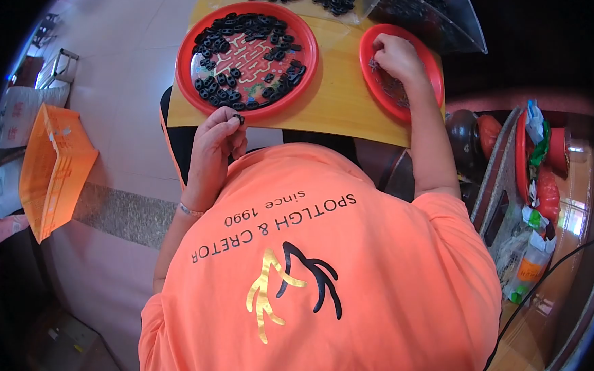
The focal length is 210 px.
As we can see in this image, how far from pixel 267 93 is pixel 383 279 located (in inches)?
12.51

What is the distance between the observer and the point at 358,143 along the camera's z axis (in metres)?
0.910

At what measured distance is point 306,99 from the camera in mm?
348

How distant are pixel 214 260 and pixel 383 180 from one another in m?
0.967

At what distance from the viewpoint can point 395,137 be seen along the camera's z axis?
1.264 ft

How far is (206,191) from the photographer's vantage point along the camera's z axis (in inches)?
10.32

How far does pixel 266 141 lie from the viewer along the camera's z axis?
68.6 cm

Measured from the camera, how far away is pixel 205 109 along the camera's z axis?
0.985 ft

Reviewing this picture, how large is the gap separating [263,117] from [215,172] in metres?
0.136

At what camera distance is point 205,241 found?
18.3 centimetres

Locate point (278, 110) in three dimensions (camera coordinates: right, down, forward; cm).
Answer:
(-3.2, -12.9, 34.1)

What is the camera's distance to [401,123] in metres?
0.375

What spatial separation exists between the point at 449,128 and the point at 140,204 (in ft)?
4.880

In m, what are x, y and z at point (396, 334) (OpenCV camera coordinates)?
(0.071, 0.106, 0.108)

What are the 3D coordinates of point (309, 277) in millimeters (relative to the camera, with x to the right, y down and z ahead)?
(9, 72, 152)

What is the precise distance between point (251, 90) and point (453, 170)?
37.0cm

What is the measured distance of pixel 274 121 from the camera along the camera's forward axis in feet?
1.148

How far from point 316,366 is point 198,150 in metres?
0.257
